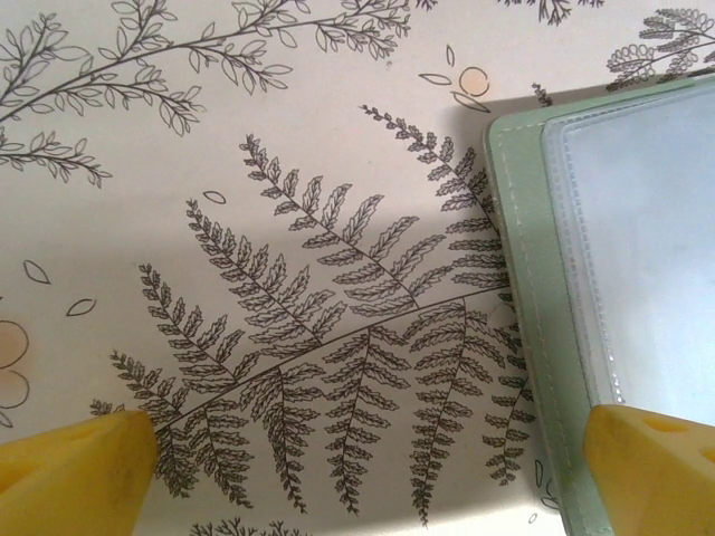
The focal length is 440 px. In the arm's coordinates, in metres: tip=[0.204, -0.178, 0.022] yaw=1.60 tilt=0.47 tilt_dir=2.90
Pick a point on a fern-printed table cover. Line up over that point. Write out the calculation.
Fern-printed table cover: pixel (251, 256)
Spot straight below the gripper: (362, 410)
Error right in the image ≈ -0.025 m
Error up in the image ≈ 0.038 m
Image right, in the arm's axes = (cos(yaw), sin(yaw)) = (cos(1.60), sin(1.60)) = (-0.029, 1.000)
Image up, in the arm's axes = (-sin(yaw), cos(yaw)) = (-1.000, -0.029)
Move = error right × image right + error up × image up = -0.025 × (-0.029, 1.000) + 0.038 × (-1.000, -0.029) = (-0.037, -0.026) m
New position = tip + move = (0.204, -0.178) + (-0.037, -0.026) = (0.167, -0.204) m
Distance to move = √((-0.037)² + (-0.026)²) = 0.045 m
Lined up to begin with (within 0.02 m)? 0.045 ≥ 0.02, so no
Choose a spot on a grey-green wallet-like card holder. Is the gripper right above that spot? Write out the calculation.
Grey-green wallet-like card holder: pixel (604, 181)
Spot straight below the gripper: (362, 410)
Error right in the image ≈ 0.061 m
Error up in the image ≈ 0.054 m
Image right, in the arm's axes = (cos(yaw), sin(yaw)) = (cos(1.60), sin(1.60)) = (-0.029, 1.000)
Image up, in the arm's axes = (-sin(yaw), cos(yaw)) = (-1.000, -0.029)
Move = error right × image right + error up × image up = 0.061 × (-0.029, 1.000) + 0.054 × (-1.000, -0.029) = (-0.056, 0.059) m
New position = tip + move = (0.204, -0.178) + (-0.056, 0.059) = (0.148, -0.119) m
Distance to move = √((-0.056)² + 0.059²) = 0.081 m
Lined up (within 0.02 m)? 0.081 ≥ 0.02, so no
